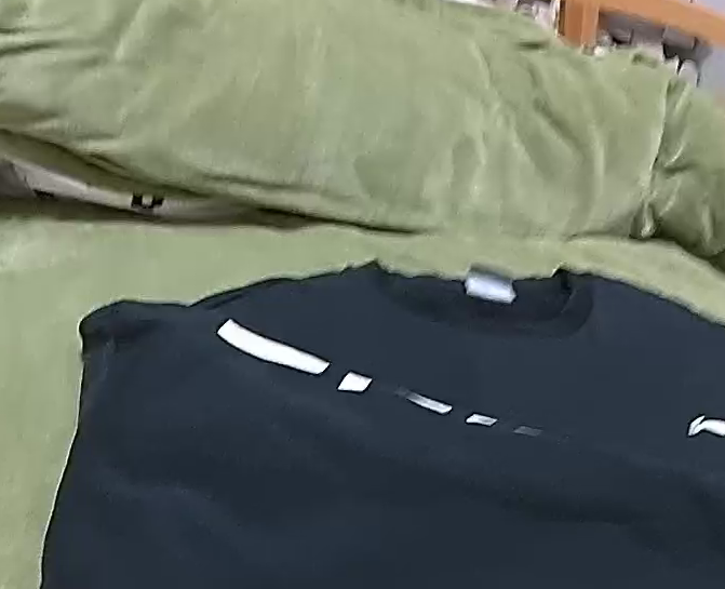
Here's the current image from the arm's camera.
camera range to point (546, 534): 25.9 cm.
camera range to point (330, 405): 31.2 cm.
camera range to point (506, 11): 77.8 cm.
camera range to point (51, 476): 27.9 cm.
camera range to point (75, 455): 26.6 cm.
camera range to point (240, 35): 56.7 cm.
